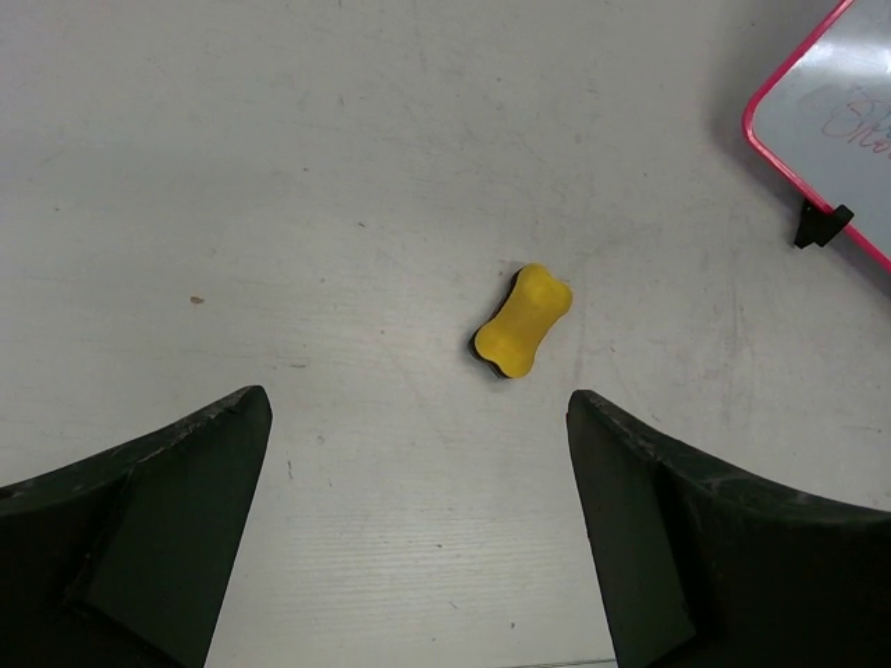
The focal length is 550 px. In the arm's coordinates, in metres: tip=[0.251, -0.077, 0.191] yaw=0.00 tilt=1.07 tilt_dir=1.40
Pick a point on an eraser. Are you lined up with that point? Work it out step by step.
Eraser: pixel (522, 320)
Where the gripper would land if lowered straight down: (335, 415)
Gap right in the image ≈ 0.110 m
Gap up in the image ≈ 0.058 m
Image right, in the arm's axes = (cos(yaw), sin(yaw)) = (cos(0.00), sin(0.00)) = (1.000, 0.000)
Image up, in the arm's axes = (-sin(yaw), cos(yaw)) = (0.000, 1.000)
Move = gap right × image right + gap up × image up = 0.110 × (1.000, 0.000) + 0.058 × (0.000, 1.000) = (0.110, 0.058) m
Goal = tip + move = (0.251, -0.077) + (0.110, 0.058) = (0.361, -0.019) m
Distance to move = √(0.110² + 0.058²) = 0.124 m
Lined up (within 0.02 m)? 0.124 ≥ 0.02, so no
